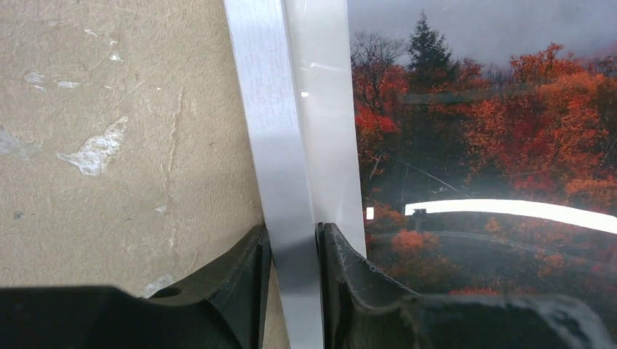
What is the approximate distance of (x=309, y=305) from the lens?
16.2 cm

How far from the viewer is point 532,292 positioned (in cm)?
16.4

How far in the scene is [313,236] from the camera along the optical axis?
15.0 cm

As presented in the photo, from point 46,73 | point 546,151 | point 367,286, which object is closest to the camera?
point 367,286

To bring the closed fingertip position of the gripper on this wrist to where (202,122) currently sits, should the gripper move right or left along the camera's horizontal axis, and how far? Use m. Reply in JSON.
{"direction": "left", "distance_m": 0.039}

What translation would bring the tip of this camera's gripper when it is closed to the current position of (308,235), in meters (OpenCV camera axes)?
(0.005, 0.003, 0.001)

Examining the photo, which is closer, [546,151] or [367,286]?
[367,286]

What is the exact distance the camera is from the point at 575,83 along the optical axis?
137mm

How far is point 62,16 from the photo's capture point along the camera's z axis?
0.373ft

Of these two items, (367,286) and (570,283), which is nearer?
(367,286)

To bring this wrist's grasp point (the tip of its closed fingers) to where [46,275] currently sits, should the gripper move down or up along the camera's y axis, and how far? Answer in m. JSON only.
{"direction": "down", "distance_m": 0.018}

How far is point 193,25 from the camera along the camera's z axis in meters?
0.12

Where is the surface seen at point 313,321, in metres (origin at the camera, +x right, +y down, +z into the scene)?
(0.000, 0.076, 0.165)

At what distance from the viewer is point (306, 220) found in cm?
14.8

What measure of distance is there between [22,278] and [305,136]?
0.451 feet

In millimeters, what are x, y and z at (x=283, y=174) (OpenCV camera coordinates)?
(-13, -2, 141)

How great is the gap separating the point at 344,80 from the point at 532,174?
100mm

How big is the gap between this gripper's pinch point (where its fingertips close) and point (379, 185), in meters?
0.04

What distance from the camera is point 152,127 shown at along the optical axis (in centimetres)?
12.9

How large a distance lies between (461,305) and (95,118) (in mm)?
143

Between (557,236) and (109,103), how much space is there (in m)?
0.21

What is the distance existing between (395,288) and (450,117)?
9.5 centimetres

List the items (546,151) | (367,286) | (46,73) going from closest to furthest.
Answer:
(367,286) < (46,73) < (546,151)

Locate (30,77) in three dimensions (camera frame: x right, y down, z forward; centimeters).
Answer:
(-10.6, -3.8, 11.7)

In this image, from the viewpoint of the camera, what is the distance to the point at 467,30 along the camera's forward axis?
0.13 metres

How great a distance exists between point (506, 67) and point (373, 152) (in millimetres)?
68

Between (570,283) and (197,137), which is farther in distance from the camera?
(570,283)
